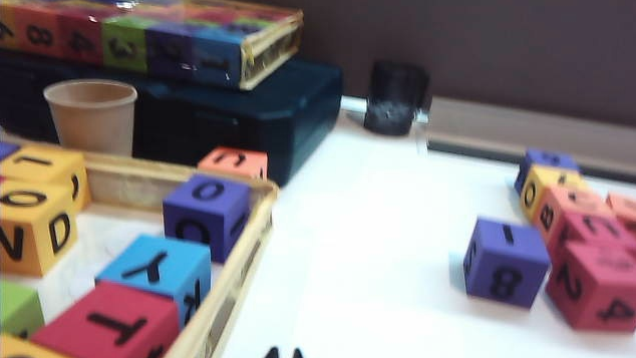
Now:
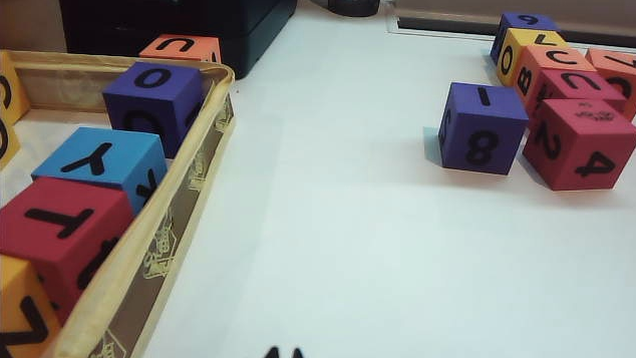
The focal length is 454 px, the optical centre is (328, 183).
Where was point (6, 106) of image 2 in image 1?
[73, 200]
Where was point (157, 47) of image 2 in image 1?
[214, 160]
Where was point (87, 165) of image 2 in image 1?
[145, 274]
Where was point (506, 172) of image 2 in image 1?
[529, 307]
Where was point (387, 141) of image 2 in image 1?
[414, 264]
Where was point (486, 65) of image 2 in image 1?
[509, 194]
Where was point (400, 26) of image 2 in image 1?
[430, 148]
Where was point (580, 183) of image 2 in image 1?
[601, 325]
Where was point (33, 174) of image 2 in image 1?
[96, 278]
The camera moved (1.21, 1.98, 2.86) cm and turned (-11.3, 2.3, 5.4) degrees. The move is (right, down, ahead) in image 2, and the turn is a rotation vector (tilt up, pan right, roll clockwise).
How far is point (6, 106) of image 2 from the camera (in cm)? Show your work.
Same point in image 1: (73, 200)
Lens distortion: small
Corrected for the turn = (73, 200) rotated by (11.3, -2.3, -5.4) degrees = (45, 135)
Disparity in x = 45 − 6 = 39 px
Pixels from centre = 45 − 328 = -283 px
Depth = (focal length × move right − pixels from centre × move ahead) / disparity = (454 × 1.21 − (-283) × 2.86) / 39 = (549.34 − (-809.38)) / 39 = 1358.72 / 39 = 34.8 cm
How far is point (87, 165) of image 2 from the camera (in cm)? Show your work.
Same point in image 1: (145, 274)
Lens distortion: small
Corrected for the turn = (145, 274) rotated by (11.3, -2.3, -5.4) degrees = (133, 202)
Disparity in x = 133 − 87 = 46 px
Pixels from centre = 133 − 328 = -195 px
Depth = (focal length × move right − pixels from centre × move ahead) / disparity = (454 × 1.21 − (-195) × 2.86) / 46 = (549.34 − (-557.7)) / 46 = 1107.04 / 46 = 24.1 cm
